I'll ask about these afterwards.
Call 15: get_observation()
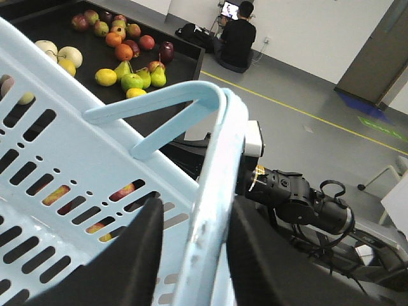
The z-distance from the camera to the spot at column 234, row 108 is 14.0cm.
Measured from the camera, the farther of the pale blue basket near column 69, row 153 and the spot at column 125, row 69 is the spot at column 125, row 69.
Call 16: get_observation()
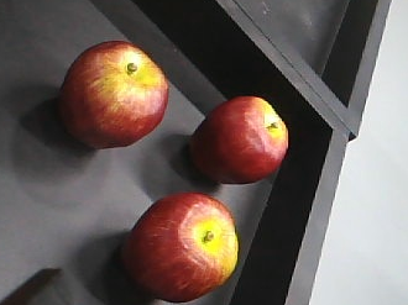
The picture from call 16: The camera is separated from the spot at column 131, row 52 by 46.5cm.
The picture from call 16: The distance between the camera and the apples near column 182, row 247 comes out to 41.5cm.
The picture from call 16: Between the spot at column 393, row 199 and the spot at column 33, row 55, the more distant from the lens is the spot at column 393, row 199.
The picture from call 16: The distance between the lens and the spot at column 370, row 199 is 223.4cm.
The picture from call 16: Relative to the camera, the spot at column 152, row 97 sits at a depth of 45.8cm.
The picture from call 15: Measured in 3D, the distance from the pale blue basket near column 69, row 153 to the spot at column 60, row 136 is 1.9cm.
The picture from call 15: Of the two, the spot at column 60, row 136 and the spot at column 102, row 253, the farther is the spot at column 60, row 136.
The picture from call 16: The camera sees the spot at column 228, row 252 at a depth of 43.9cm.
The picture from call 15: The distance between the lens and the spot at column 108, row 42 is 135.6cm.
